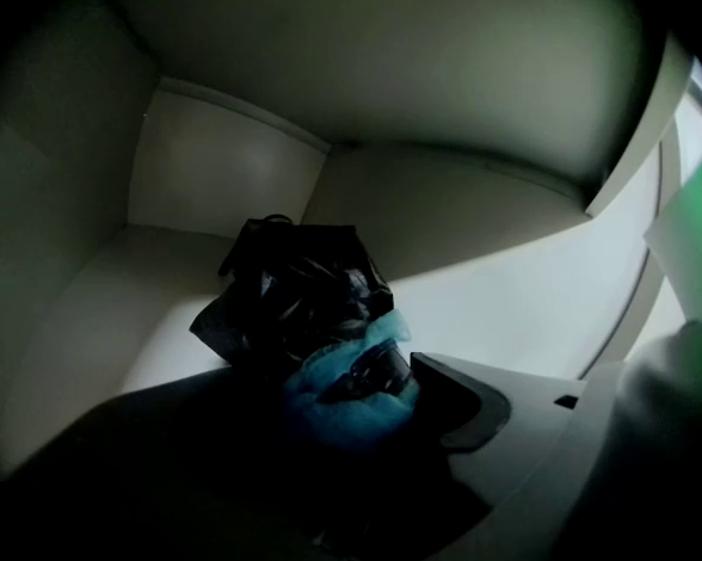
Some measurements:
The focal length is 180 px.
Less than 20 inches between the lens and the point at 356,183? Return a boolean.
True

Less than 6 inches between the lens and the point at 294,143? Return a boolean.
False

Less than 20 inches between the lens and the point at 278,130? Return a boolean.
True

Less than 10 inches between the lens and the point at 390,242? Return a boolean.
True

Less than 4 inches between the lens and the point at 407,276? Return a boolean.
False

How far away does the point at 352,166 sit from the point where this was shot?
About 22.3 centimetres

